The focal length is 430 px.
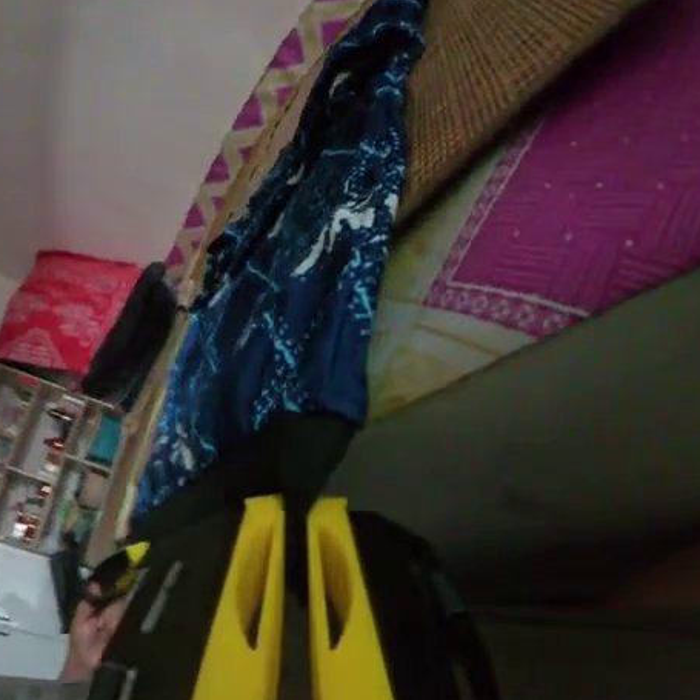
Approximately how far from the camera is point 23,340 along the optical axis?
289.4 centimetres

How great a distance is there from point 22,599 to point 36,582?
0.500ft

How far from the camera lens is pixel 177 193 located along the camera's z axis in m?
2.872

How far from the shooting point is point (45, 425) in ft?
9.919

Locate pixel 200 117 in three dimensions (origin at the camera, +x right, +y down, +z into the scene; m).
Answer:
(-0.823, -1.442, 2.437)

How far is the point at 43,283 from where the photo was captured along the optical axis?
3134 millimetres

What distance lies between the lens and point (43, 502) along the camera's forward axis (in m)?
2.736

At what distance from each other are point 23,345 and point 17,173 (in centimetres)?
134.3

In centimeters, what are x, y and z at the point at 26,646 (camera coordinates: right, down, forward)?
(-209.9, 173.9, 182.3)

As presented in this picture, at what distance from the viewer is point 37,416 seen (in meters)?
3.021

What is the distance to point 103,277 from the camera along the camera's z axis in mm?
3312

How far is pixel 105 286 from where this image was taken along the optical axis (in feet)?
10.779

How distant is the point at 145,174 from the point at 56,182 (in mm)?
749

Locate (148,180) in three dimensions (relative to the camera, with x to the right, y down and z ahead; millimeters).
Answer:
(-1315, -1240, 2801)

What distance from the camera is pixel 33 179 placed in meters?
2.715
